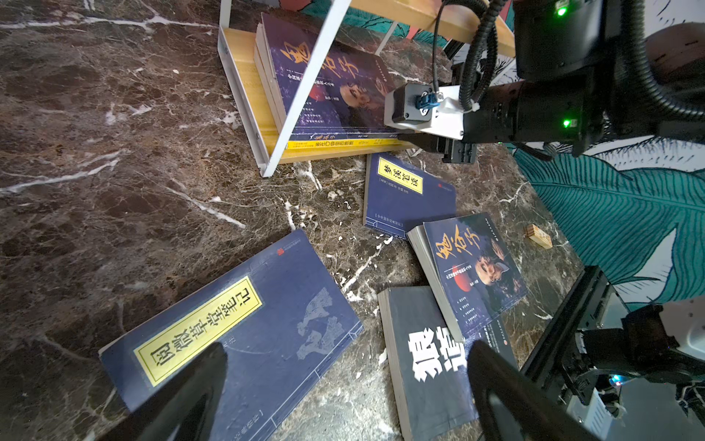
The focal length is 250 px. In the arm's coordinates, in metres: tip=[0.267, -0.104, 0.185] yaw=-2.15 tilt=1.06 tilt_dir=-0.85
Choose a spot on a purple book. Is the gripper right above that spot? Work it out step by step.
Purple book: pixel (343, 109)
Where the gripper would land: (263, 364)
Gap right in the picture ≈ 0.047 m
Gap up in the picture ≈ 0.271 m
Picture right, in the arm's axes = (cos(yaw), sin(yaw)) = (cos(-2.15), sin(-2.15)) = (-0.547, -0.837)
Picture up, in the arm's axes = (-sin(yaw), cos(yaw)) = (0.837, -0.547)
Move = gap right · picture right + gap up · picture up = 0.047 · (-0.547, -0.837) + 0.271 · (0.837, -0.547) = (0.201, -0.188) m
New position = tip + move = (0.267, -0.104) + (0.201, -0.188) = (0.468, -0.292) m
Distance to move = √(0.201² + (-0.188)²) = 0.275 m
Lined up (within 0.02 m)? 0.275 ≥ 0.02, so no
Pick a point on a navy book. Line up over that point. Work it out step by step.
Navy book: pixel (407, 196)
Where the gripper would land: (263, 364)
Gap right in the picture ≈ 0.195 m
Gap up in the picture ≈ 0.224 m
Picture right, in the arm's axes = (cos(yaw), sin(yaw)) = (cos(-2.15), sin(-2.15)) = (-0.547, -0.837)
Picture up, in the arm's axes = (-sin(yaw), cos(yaw)) = (0.837, -0.547)
Move = gap right · picture right + gap up · picture up = 0.195 · (-0.547, -0.837) + 0.224 · (0.837, -0.547) = (0.081, -0.286) m
New position = tip + move = (0.267, -0.104) + (0.081, -0.286) = (0.348, -0.390) m
Distance to move = √(0.081² + (-0.286)²) = 0.297 m
Lined up already (within 0.02 m)? 0.297 ≥ 0.02, so no
